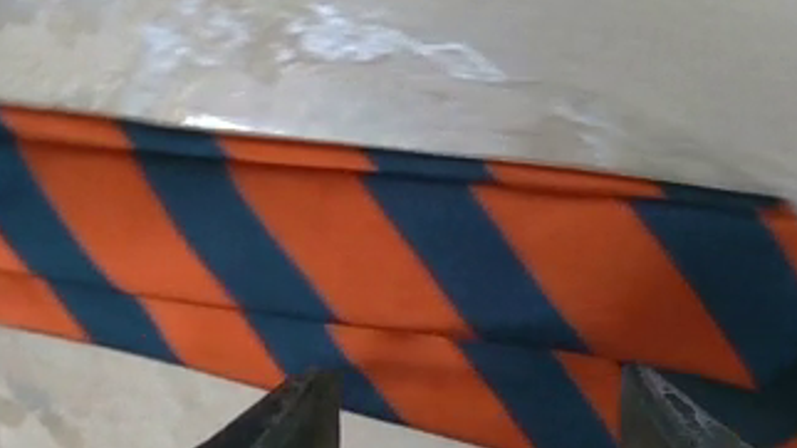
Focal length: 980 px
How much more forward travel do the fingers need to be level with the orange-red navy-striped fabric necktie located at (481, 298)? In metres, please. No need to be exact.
Still 0.04 m.
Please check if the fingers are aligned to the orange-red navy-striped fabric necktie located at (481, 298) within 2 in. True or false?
True.
